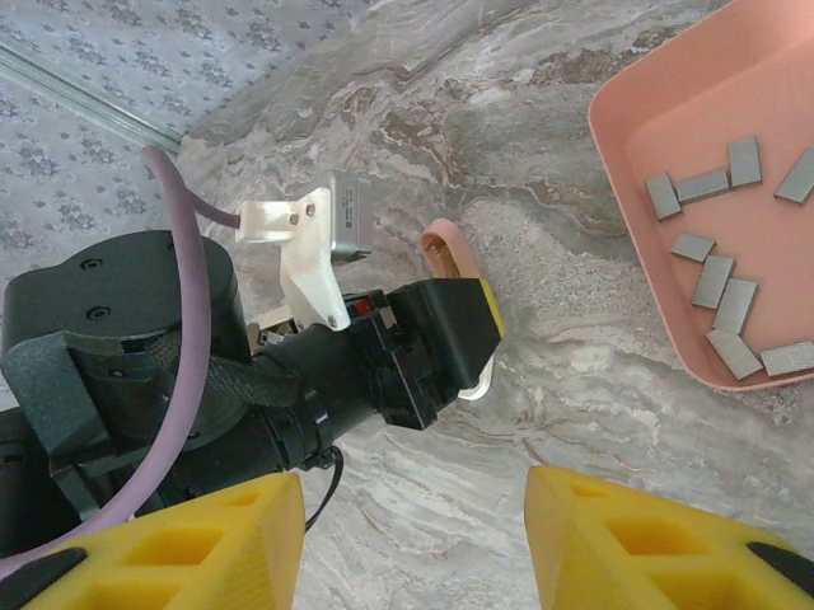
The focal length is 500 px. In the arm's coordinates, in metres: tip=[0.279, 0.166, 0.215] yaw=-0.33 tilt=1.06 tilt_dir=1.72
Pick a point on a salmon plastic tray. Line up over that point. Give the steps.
Salmon plastic tray: at (674, 127)
Spot straight below the gripper: (684, 516)
Error right in the picture ≈ 0.046 m, ignoring height (the point only appears left of the landing spot because of the viewpoint)
Error up in the picture ≈ 0.205 m
Picture right, in the arm's axes = (cos(yaw), sin(yaw)) = (cos(-0.33), sin(-0.33)) = (0.946, -0.324)
Picture up, in the arm's axes = (-sin(yaw), cos(yaw)) = (0.324, 0.946)
Move = error right × picture right + error up × picture up = 0.046 × (0.946, -0.324) + 0.205 × (0.324, 0.946) = (0.110, 0.179) m
Goal = tip + move = (0.279, 0.166) + (0.110, 0.179) = (0.389, 0.345) m
Length of the move = √(0.110² + 0.179²) = 0.210 m
Lined up to begin with (within 0.02 m)? 0.210 ≥ 0.02, so no
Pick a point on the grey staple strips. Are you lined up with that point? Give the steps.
Grey staple strips: at (712, 280)
Spot straight below the gripper: (684, 516)
Error right in the picture ≈ 0.041 m
Error up in the picture ≈ 0.106 m
Picture right, in the arm's axes = (cos(yaw), sin(yaw)) = (cos(-0.33), sin(-0.33)) = (0.946, -0.324)
Picture up, in the arm's axes = (-sin(yaw), cos(yaw)) = (0.324, 0.946)
Move = error right × picture right + error up × picture up = 0.041 × (0.946, -0.324) + 0.106 × (0.324, 0.946) = (0.073, 0.087) m
Goal = tip + move = (0.279, 0.166) + (0.073, 0.087) = (0.352, 0.253) m
Length of the move = √(0.073² + 0.087²) = 0.114 m
Lined up (within 0.02 m)? 0.114 ≥ 0.02, so no
